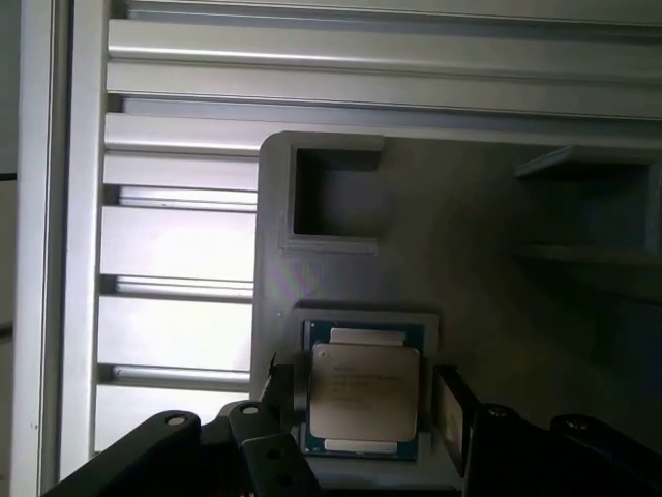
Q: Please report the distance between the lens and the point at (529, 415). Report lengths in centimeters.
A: 17.4
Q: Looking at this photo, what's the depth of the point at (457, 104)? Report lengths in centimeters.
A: 17.6
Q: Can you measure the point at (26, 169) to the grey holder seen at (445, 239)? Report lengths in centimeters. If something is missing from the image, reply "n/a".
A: 18.2
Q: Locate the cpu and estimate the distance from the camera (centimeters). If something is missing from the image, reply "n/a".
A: (364, 402), 15.8 cm
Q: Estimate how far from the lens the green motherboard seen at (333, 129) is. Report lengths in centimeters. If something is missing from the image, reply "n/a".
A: n/a
